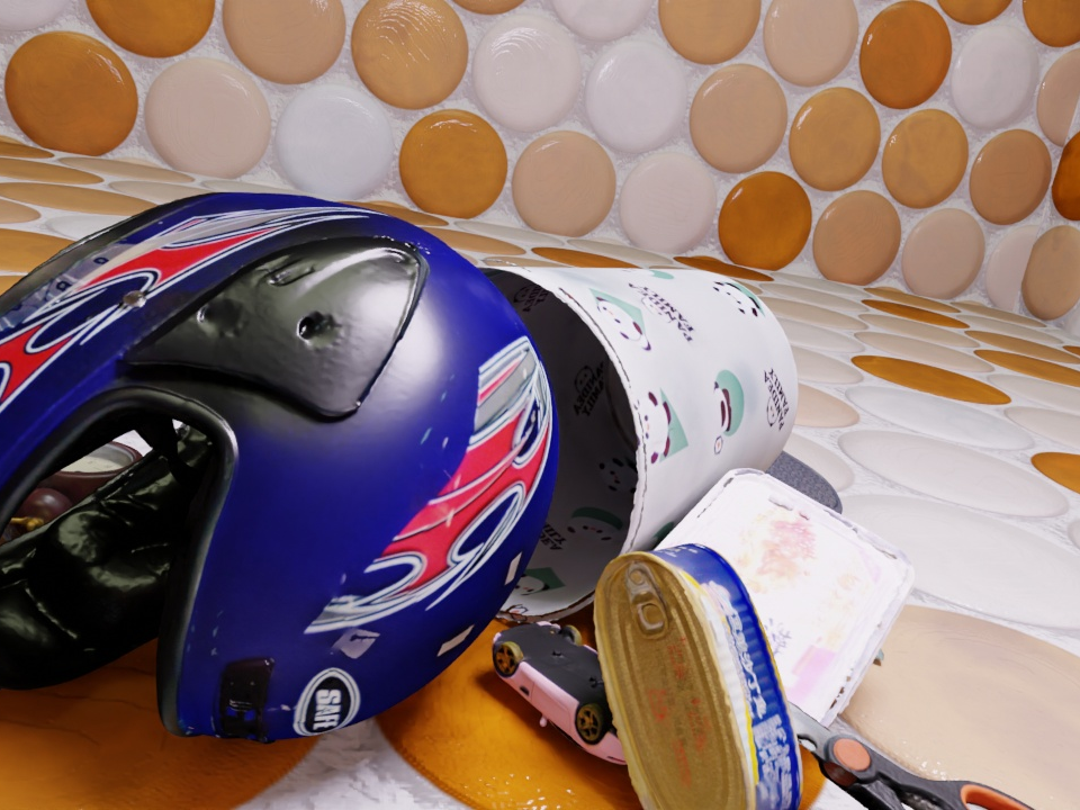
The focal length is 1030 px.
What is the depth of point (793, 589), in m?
0.592
